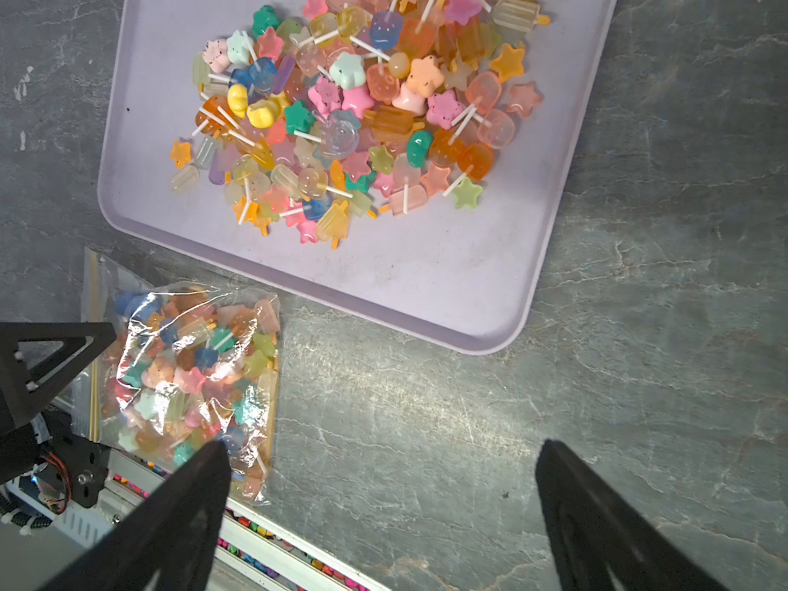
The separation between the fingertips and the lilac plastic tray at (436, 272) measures 0.174 m.
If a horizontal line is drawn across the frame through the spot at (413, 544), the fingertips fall above it.
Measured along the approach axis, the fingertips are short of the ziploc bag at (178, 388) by 0.172 m.
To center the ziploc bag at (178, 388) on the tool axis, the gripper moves 0.177 m to the left and 0.146 m down.
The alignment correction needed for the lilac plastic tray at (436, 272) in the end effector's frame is 0.039 m to the right and 0.034 m down.
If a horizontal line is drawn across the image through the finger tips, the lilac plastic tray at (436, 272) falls above it.
